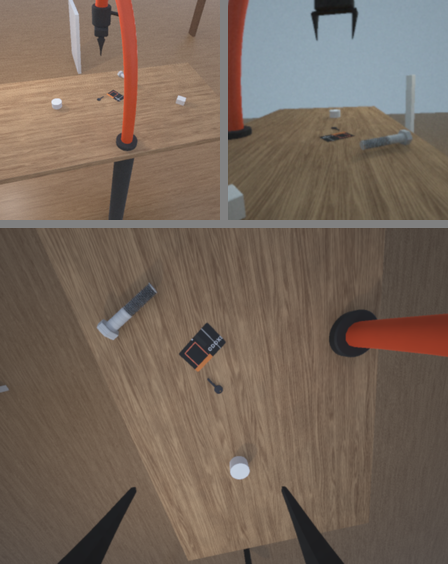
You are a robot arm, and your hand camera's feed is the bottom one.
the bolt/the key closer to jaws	the key
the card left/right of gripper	left
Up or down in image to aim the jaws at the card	up
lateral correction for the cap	right
